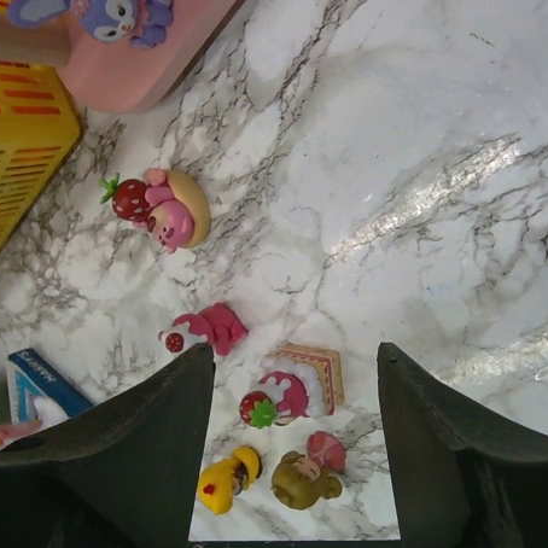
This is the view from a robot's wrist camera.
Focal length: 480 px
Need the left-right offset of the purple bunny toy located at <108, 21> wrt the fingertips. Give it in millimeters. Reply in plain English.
The side offset from the fingertips to the purple bunny toy located at <108, 21> works out to 108 millimeters left.

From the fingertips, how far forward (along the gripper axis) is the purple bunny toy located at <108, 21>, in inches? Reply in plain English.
Along the gripper's pointing direction, the purple bunny toy located at <108, 21> lies ahead of the fingertips by 8.1 inches.

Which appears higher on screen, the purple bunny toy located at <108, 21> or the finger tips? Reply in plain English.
In the photo, the purple bunny toy located at <108, 21> appears higher than the finger tips.

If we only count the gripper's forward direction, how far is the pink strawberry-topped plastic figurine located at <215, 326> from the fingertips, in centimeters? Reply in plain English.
The forward offset of the pink strawberry-topped plastic figurine located at <215, 326> from the gripper's fingertips along the approach axis is 12.6 centimeters.

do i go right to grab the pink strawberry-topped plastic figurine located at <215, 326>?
No

